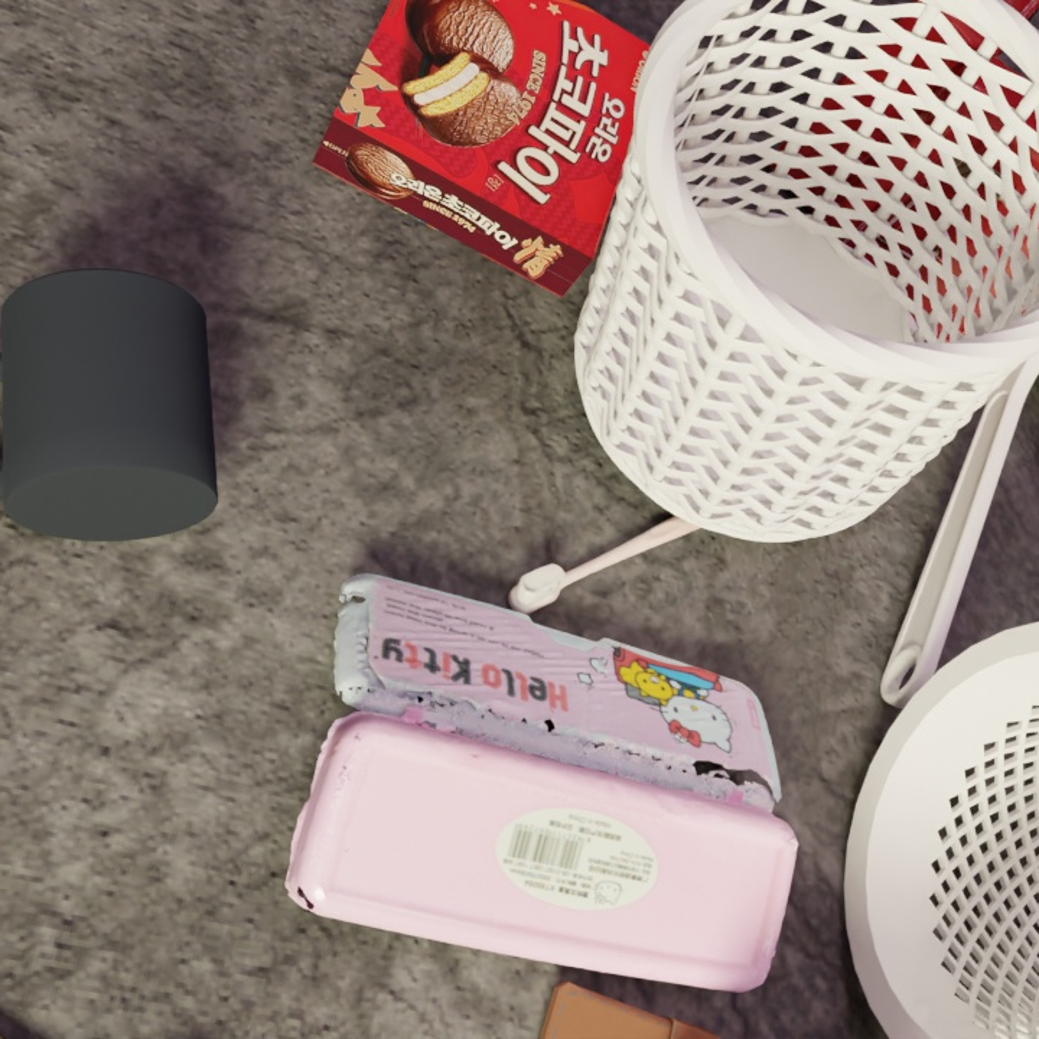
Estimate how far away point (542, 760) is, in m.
0.49
